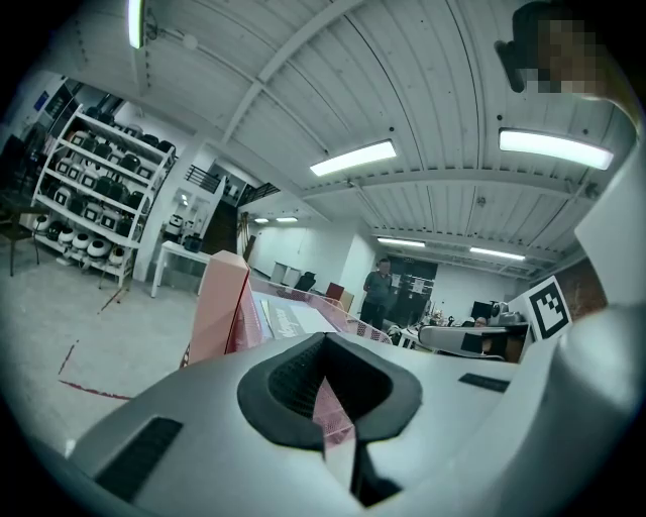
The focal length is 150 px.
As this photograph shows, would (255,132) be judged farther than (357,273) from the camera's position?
No

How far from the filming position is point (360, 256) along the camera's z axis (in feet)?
13.147

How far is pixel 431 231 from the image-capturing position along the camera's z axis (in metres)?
3.155

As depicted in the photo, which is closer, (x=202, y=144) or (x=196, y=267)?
(x=202, y=144)

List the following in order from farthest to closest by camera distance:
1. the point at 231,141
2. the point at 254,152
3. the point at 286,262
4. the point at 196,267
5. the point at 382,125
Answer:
the point at 286,262 → the point at 196,267 → the point at 254,152 → the point at 231,141 → the point at 382,125

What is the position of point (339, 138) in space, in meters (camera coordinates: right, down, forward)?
(0.209, -1.610, 1.747)

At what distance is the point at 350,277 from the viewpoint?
3834 millimetres

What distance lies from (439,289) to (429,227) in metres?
2.172

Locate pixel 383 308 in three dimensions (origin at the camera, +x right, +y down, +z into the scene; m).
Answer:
(1.042, 0.899, 2.527)

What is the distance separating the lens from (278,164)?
268.4 cm

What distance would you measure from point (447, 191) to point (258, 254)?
6.049m

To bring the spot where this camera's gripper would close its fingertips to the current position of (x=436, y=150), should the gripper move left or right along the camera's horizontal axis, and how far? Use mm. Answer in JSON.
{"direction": "right", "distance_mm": 1334}

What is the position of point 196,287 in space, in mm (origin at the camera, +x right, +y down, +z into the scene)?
(-2537, 586, 2479)

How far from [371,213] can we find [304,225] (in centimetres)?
226.5

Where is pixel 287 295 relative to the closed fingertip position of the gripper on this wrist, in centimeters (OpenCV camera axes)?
(-12.0, 6.1, 33.8)

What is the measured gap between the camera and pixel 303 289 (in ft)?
11.246

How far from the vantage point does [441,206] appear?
224.3cm

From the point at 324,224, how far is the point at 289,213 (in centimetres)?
135.6

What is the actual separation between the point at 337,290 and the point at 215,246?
4322 millimetres

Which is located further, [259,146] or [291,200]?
[291,200]

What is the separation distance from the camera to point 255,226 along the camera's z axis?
529.1cm

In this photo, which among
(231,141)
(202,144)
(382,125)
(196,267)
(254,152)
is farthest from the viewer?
(196,267)

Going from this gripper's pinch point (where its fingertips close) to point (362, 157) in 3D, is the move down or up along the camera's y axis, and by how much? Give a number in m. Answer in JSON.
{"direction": "up", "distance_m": 1.171}

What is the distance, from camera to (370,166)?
81.06 inches

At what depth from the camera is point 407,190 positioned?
2248 millimetres

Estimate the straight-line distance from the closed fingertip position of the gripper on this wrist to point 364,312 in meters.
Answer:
2.741

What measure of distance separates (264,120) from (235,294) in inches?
102.85
